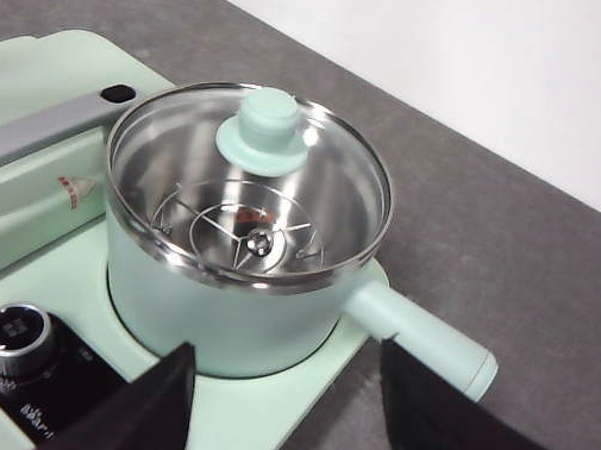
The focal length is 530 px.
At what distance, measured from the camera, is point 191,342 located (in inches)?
11.11

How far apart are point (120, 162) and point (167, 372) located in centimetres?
21.3

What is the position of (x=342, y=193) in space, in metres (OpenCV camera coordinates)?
(0.026, -0.020, 0.341)

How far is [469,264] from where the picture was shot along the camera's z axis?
511mm

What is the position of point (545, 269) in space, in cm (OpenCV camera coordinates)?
(23.8, 4.4, 53.1)

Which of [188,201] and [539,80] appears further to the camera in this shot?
[539,80]

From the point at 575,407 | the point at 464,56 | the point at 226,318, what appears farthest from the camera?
the point at 464,56

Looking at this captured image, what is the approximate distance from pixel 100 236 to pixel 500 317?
336mm

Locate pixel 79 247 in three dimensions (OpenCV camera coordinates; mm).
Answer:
(-141, 14, 340)

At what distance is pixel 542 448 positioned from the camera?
0.258 feet

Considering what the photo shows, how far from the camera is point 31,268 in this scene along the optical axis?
1.051 feet

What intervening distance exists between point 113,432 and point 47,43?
443 mm

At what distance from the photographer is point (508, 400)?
41.0 cm

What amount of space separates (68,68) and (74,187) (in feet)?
0.472

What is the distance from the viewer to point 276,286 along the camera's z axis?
25.0 centimetres

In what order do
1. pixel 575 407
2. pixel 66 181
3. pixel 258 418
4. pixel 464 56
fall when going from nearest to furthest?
pixel 258 418
pixel 66 181
pixel 575 407
pixel 464 56

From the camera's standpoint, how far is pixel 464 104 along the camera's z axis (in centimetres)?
66.3

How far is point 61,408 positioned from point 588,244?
52.8 centimetres

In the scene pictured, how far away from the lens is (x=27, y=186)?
317 millimetres

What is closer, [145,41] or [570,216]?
[570,216]

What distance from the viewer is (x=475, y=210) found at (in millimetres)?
574

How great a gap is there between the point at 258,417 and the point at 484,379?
0.120 metres

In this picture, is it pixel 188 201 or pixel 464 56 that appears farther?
pixel 464 56
